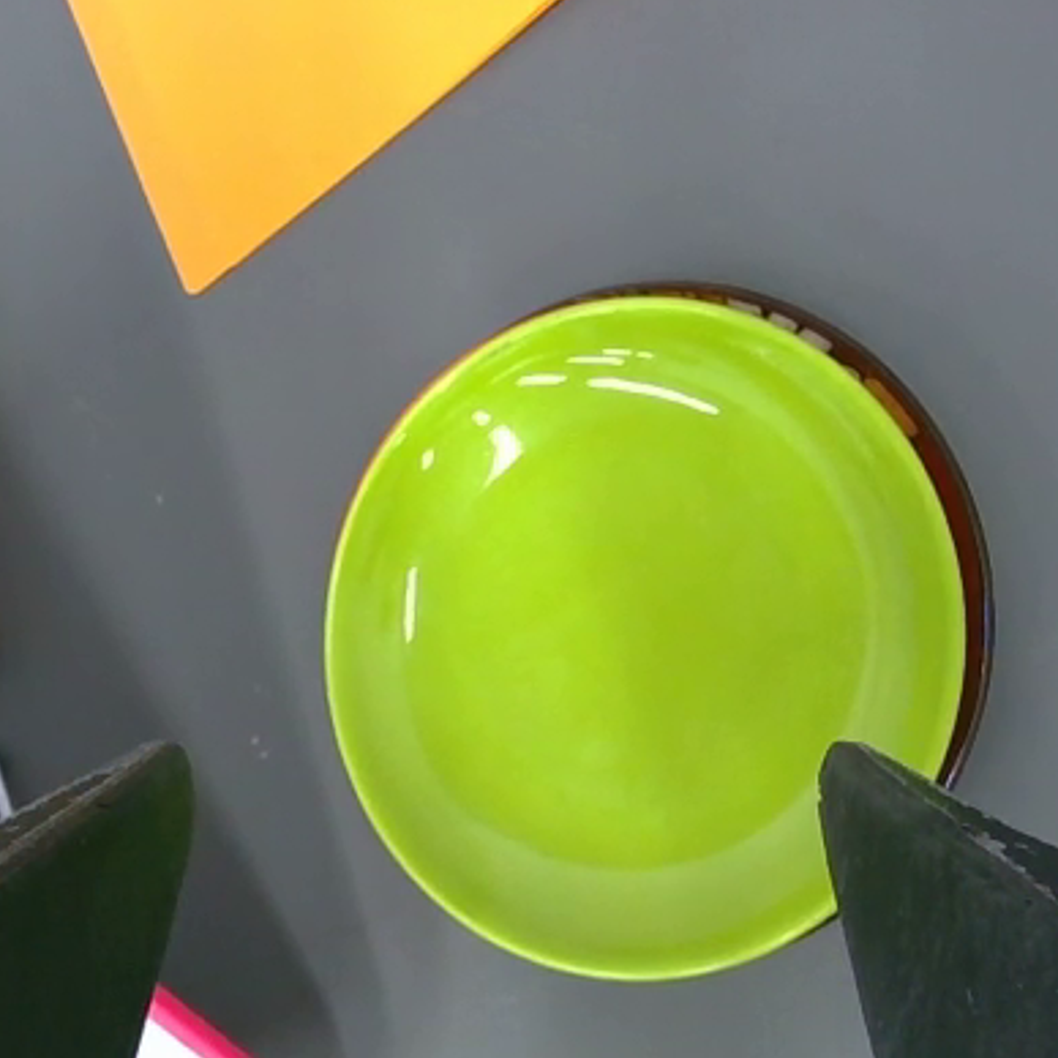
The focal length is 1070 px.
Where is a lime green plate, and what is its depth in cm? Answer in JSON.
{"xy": [644, 568], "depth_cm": 25.2}
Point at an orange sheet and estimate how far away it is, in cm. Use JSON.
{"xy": [254, 72], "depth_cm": 32.2}
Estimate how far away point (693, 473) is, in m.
0.245
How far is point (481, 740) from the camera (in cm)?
26.5
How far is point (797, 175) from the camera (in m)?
0.254
